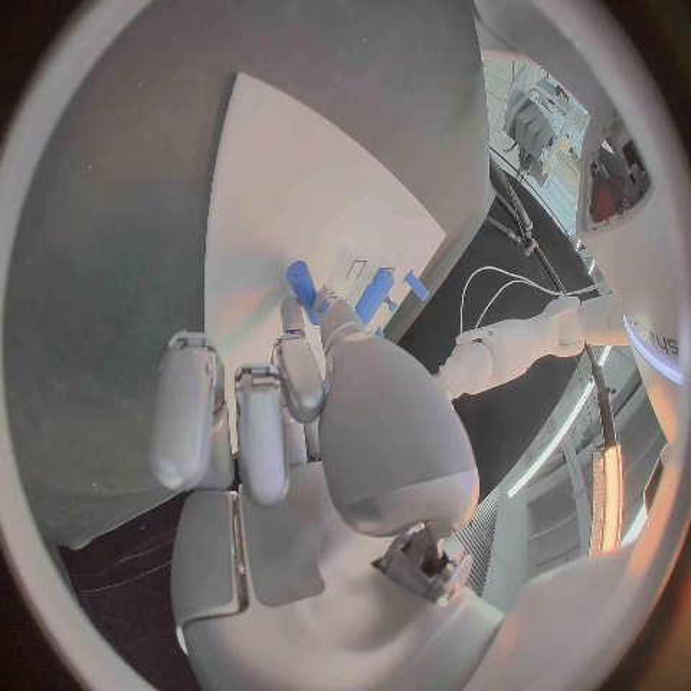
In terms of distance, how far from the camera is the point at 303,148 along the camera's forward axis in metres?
0.08

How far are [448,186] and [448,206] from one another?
0.147 ft

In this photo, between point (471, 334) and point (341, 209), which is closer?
point (341, 209)

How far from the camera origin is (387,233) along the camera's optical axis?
0.18 metres

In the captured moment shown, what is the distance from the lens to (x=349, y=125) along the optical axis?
8.2cm

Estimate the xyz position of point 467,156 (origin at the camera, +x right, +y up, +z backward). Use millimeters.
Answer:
(174, 204, -180)

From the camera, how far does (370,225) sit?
0.15 meters

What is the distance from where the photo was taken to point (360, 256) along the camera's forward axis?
0.578 ft

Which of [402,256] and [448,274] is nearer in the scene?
[402,256]

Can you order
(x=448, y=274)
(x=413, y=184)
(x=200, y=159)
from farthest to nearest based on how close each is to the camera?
1. (x=448, y=274)
2. (x=413, y=184)
3. (x=200, y=159)

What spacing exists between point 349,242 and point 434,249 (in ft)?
0.81

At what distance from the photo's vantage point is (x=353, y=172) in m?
0.11

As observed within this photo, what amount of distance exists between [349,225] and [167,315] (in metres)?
0.13

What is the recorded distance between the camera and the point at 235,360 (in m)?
0.15

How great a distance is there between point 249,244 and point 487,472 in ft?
4.36

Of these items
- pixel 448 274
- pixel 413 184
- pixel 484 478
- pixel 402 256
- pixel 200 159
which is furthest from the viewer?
pixel 484 478

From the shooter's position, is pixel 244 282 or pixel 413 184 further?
pixel 413 184

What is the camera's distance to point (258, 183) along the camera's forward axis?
0.249 feet

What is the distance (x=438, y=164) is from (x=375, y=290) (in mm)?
134

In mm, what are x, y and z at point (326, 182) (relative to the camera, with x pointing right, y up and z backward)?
(-7, 77, -100)

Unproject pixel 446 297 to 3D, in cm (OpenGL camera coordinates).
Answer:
(43.4, 15.3, -69.8)

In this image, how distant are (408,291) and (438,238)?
106 mm

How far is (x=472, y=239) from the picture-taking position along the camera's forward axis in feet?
1.94
